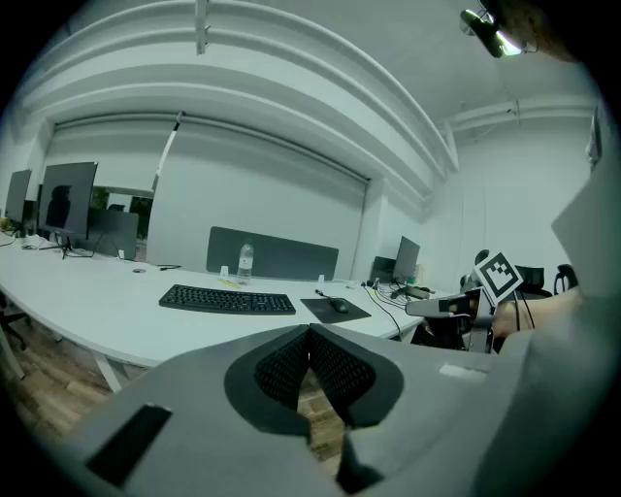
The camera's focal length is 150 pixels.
The distance between the lens and the spot at pixel <309, 127> is 0.875 m.
The spot at pixel <442, 273> has a depth from the camera of 1.416 m.
The spot at pixel <199, 179> lies at a distance from the spot at pixel <185, 291> of about 0.811 m.
From the camera, the spot at pixel <199, 179> is more distant than the spot at pixel <185, 291> by 0.399 m.
Judging by eye, the spot at pixel <409, 177> is 1.422 m from the camera.
Measured in 3D, the distance from the spot at pixel <232, 173> to the spot at pixel <442, 273> is 2.373 m.
The spot at pixel <292, 129> sits 0.895 m from the camera.
Along the camera's viewing axis, the spot at pixel <232, 173> is 0.893 m out.
